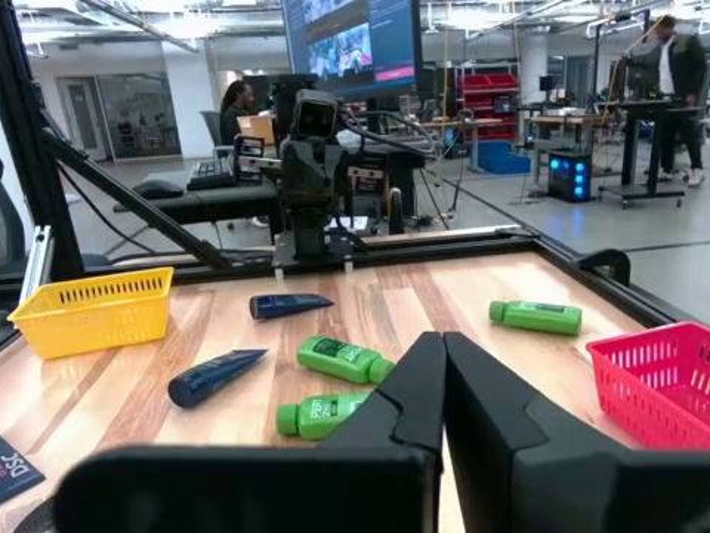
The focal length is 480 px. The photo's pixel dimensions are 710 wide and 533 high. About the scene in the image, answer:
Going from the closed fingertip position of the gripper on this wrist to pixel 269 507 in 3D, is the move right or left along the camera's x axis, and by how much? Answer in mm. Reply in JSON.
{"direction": "left", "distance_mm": 27}

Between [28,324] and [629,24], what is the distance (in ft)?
18.766

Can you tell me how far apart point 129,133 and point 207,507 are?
5.757 m

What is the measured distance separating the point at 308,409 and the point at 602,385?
23.5 centimetres

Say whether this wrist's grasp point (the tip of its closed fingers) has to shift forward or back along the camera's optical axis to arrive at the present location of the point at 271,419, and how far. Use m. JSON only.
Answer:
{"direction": "forward", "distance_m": 0.310}

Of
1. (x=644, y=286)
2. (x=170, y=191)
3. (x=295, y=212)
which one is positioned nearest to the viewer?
(x=295, y=212)

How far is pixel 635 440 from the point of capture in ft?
1.111

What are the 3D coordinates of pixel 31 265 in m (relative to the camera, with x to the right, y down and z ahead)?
(-0.431, -0.001, 0.679)

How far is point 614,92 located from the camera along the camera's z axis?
4219mm

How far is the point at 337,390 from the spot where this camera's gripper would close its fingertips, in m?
0.357

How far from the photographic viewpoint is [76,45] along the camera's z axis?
4837mm

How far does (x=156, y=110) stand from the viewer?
16.666 ft

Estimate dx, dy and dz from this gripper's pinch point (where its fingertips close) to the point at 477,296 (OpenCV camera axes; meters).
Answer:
(0.142, 0.021, 0.518)

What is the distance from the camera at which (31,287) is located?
2.196ft

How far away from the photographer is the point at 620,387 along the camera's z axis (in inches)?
13.32

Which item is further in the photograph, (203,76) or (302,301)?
(203,76)

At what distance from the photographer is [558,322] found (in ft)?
1.635

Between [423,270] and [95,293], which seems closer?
[95,293]

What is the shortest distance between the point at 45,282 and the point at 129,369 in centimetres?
25.9

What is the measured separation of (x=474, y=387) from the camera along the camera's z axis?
76 mm

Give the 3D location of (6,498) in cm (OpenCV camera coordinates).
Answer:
(-24.4, 16.3, 35.8)

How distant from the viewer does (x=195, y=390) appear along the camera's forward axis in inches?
17.35

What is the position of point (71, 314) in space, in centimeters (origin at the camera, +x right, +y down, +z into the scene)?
(-30.1, 5.2, 53.7)

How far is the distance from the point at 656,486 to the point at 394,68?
110.9 cm

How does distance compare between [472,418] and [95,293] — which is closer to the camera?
[472,418]

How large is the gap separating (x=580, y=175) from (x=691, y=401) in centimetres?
457.5

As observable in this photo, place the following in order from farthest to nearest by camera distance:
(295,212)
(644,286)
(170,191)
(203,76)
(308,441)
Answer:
(203,76) > (644,286) > (170,191) > (295,212) > (308,441)
